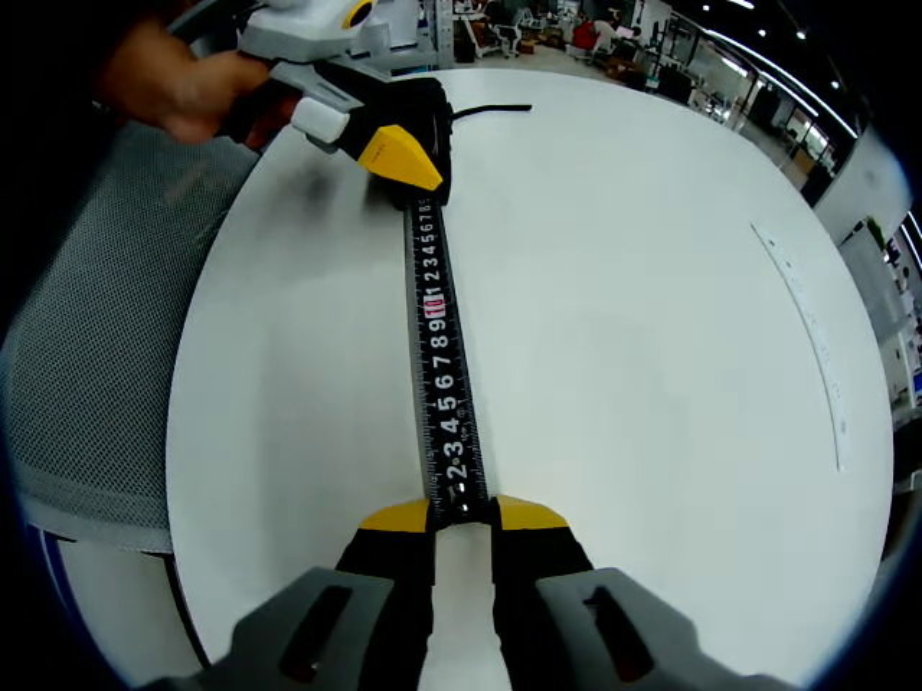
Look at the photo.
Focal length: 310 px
| width of the tape measure at column 453, row 464 in scene | 22 millimeters |
